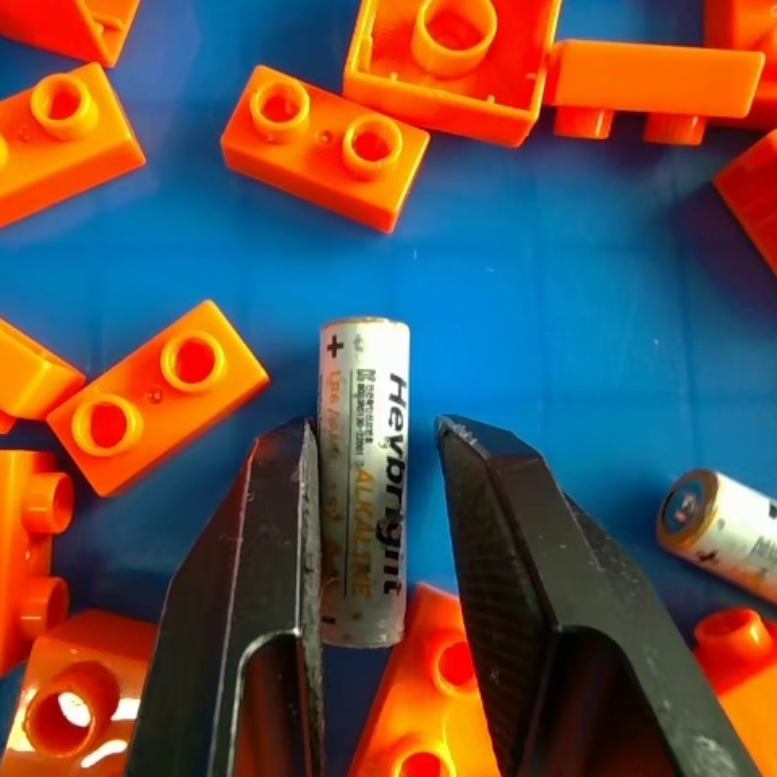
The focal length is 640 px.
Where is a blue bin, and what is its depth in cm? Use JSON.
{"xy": [583, 295], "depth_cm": 11.5}
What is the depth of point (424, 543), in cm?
11.0
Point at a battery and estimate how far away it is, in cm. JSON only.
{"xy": [365, 352], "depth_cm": 9.8}
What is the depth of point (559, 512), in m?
0.069
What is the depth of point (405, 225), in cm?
11.5
